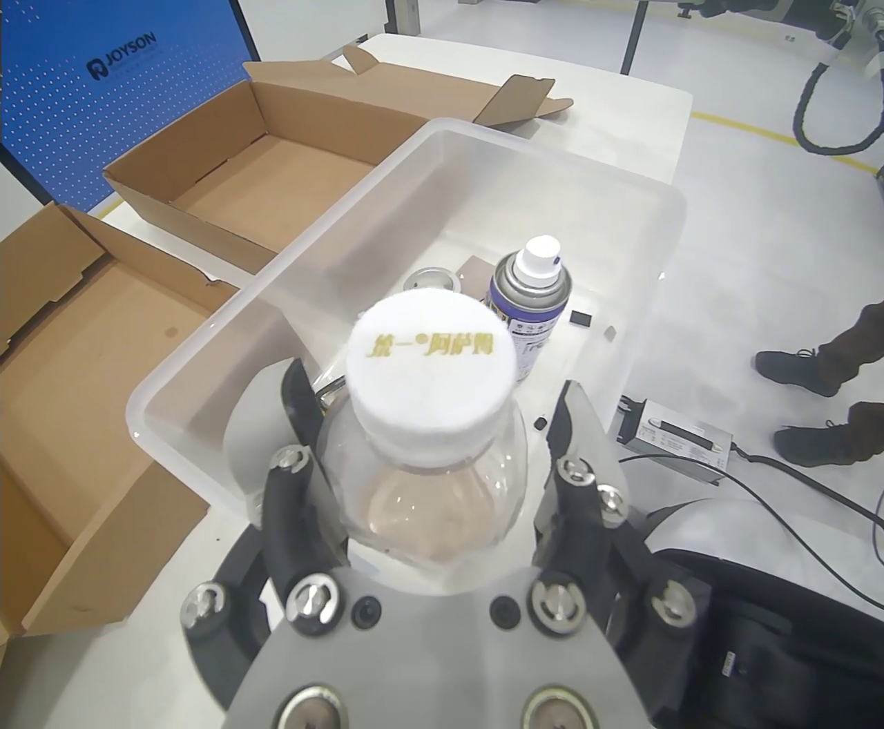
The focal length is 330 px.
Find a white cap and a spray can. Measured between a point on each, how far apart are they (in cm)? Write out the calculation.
White cap: pixel (539, 261), depth ≈ 16.1 cm
Spray can: pixel (529, 289), depth ≈ 16.9 cm
Gap in the image plane ≈ 1.2 cm
Depth gap = 16.9 - 16.1 = 0.8 cm
Distance = sqrt(gap in the image plane^2 + depth gap^2) = sqrt(1.2^2 + 0.8^2) = 1.4 cm
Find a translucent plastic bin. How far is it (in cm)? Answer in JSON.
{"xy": [461, 190], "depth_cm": 28.8}
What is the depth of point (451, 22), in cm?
273.4
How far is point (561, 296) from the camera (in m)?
0.17
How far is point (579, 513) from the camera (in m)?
0.08
